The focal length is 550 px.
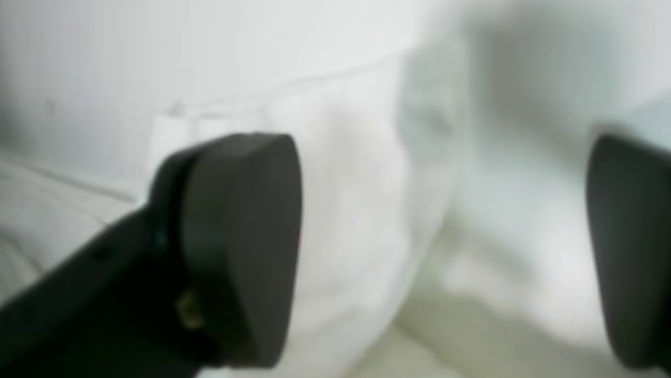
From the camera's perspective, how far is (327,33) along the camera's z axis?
21.4 cm

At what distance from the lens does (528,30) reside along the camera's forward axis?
0.151 meters

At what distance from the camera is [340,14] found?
0.209 metres

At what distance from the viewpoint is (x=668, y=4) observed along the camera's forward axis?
12.2 centimetres

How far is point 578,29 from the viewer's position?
0.458ft

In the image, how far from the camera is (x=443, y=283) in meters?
0.174

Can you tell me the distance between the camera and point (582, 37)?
0.139m

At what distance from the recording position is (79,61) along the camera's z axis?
388 mm
